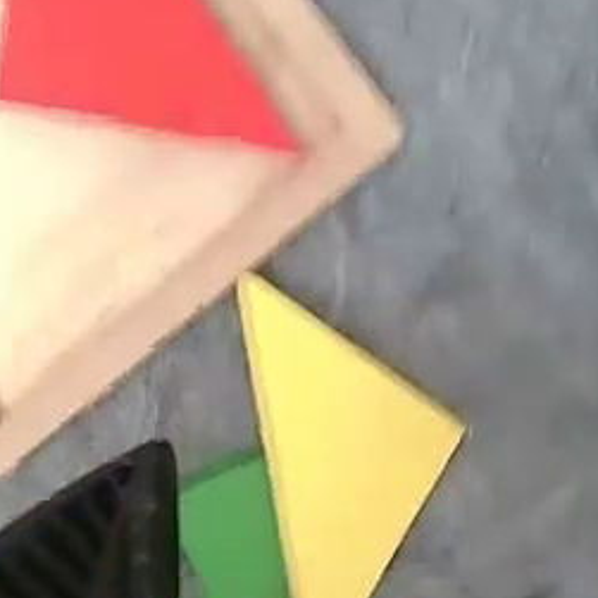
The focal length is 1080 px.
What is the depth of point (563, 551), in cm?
28.2
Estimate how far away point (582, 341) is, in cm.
27.2
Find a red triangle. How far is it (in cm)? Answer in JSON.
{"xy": [110, 34], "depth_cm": 22.6}
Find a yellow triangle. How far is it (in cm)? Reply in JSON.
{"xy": [360, 446], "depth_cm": 25.1}
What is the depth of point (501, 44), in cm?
25.1
